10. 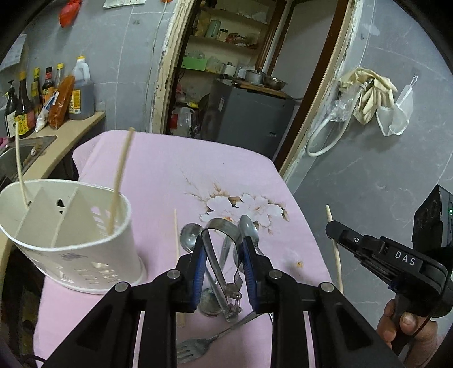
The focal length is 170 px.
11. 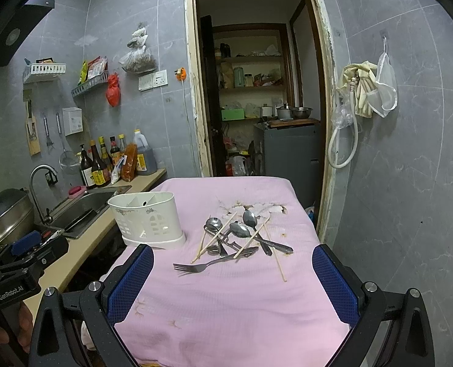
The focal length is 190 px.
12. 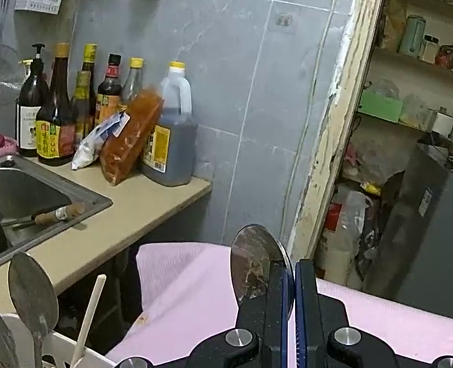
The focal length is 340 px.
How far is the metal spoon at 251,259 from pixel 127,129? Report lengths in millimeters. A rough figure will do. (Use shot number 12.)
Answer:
596 millimeters.
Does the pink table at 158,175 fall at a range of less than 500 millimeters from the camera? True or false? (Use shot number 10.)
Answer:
True.
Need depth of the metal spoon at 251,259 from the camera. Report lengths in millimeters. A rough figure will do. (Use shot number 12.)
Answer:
129 millimeters.
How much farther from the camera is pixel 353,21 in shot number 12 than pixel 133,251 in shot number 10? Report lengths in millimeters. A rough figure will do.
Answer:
420 millimeters.
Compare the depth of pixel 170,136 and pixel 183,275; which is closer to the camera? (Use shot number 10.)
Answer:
Pixel 183,275.
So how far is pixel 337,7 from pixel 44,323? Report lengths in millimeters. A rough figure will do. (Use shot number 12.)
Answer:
662 millimeters.
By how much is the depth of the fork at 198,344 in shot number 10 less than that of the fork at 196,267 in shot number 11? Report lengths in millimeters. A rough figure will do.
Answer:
208 millimeters.
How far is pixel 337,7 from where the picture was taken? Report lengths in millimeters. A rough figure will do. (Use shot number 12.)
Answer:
564 millimeters.
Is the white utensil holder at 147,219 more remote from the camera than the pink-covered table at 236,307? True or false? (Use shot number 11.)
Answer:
True.
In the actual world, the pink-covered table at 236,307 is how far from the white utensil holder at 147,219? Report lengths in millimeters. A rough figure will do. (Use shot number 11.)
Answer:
265 millimeters.
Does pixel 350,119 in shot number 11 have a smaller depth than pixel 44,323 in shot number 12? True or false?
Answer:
False.
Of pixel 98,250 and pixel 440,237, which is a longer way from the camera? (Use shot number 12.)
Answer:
Pixel 440,237.
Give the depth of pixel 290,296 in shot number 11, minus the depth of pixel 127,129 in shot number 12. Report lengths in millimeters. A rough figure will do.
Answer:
-399 millimeters.
